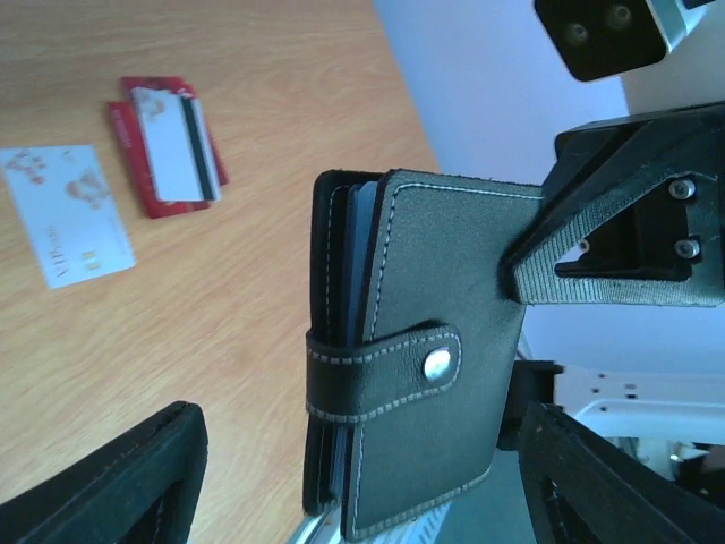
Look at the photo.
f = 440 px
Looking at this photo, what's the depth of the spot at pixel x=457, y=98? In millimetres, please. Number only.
667
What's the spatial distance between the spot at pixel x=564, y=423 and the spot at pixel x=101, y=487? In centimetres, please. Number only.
7.7
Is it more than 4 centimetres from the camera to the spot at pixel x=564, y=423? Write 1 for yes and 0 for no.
1
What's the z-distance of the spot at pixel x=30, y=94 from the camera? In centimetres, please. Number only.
27.1
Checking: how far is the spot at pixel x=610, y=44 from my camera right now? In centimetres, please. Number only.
16.0
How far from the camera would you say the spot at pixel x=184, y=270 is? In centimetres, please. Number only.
32.7
